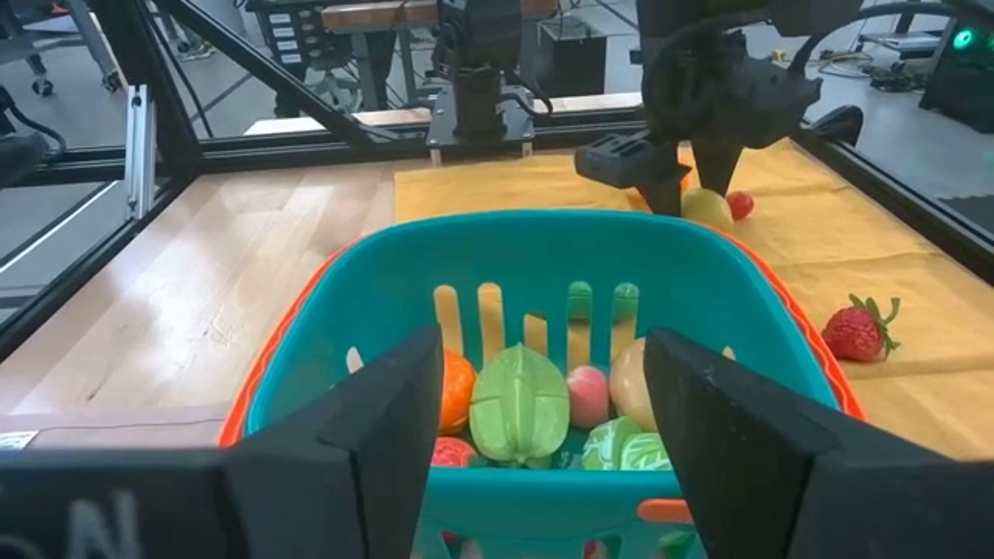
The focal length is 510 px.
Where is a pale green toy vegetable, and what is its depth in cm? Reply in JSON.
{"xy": [519, 409], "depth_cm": 24.6}
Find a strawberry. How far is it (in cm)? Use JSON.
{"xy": [854, 333], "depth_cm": 31.0}
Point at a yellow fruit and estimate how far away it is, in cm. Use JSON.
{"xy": [705, 208], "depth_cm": 40.1}
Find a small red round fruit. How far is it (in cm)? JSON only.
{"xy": [740, 199], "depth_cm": 44.7}
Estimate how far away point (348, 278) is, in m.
0.269
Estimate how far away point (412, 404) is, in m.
0.086
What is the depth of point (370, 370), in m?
0.084
